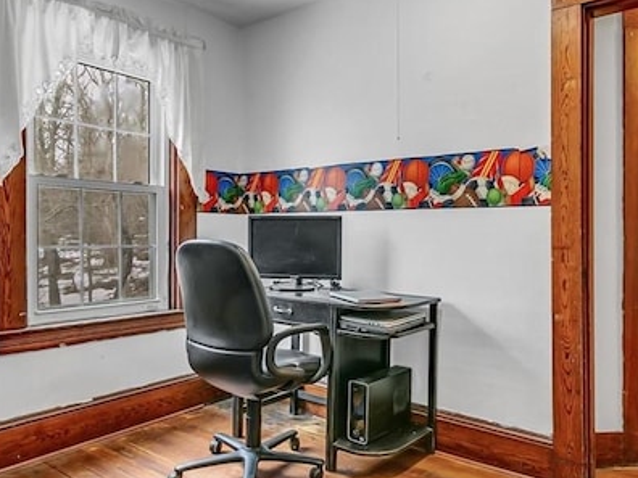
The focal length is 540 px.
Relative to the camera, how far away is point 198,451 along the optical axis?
2.73 meters

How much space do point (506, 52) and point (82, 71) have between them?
216 cm

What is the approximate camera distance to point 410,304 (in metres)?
2.49

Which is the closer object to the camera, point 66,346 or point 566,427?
point 566,427

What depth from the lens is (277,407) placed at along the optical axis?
11.1 feet

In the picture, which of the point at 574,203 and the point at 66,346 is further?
the point at 66,346

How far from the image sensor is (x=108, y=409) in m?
2.95

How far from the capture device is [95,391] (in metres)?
2.92

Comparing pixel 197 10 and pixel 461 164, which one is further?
pixel 197 10

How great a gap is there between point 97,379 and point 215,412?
714 millimetres

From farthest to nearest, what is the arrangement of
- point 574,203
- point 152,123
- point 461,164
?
point 152,123, point 461,164, point 574,203

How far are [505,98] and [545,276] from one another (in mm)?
852

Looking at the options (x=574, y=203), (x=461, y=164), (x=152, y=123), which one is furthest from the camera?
(x=152, y=123)

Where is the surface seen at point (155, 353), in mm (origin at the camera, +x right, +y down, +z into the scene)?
(-931, 661, 3213)

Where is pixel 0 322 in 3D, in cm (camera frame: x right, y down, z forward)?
(-142, 38, 258)

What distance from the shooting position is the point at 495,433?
2.47 m

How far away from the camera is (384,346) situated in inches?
112

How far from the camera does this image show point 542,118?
2.38 meters

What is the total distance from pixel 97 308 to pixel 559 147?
8.14ft

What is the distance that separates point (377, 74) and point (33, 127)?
1757 millimetres

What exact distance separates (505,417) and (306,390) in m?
1.30

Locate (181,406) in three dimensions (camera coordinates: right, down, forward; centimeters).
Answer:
(-81, 100, 331)

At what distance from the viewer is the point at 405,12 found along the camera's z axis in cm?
287
